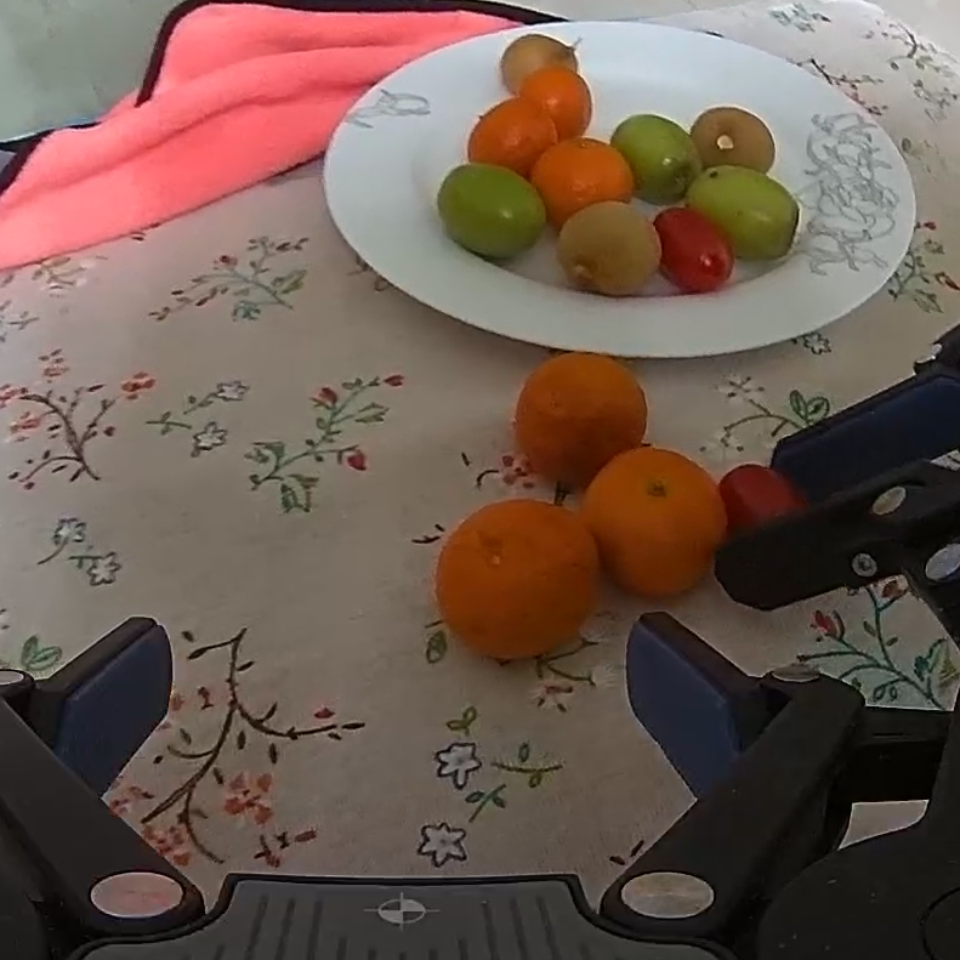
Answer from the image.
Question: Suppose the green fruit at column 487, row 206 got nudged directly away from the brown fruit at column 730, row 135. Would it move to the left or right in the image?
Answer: Left

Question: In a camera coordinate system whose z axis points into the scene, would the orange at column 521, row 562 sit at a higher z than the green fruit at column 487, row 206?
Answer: No

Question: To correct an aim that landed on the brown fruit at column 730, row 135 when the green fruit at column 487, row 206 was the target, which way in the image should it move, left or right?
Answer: Left

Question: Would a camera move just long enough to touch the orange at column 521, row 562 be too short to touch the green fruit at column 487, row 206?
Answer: Yes

